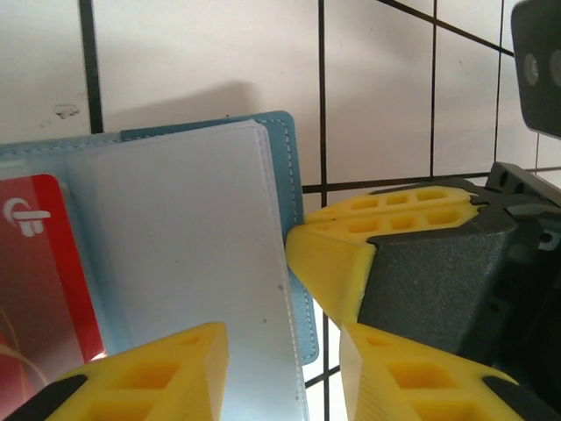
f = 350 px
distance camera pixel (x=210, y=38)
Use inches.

5.1 inches.

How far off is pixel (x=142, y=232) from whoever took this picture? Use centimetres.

10.2 centimetres.

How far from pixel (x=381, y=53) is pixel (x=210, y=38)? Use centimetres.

10.3 centimetres.

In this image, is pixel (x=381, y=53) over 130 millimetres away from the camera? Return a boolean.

True

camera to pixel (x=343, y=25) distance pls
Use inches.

6.7 inches.

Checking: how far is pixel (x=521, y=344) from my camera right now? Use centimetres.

10.3 centimetres.

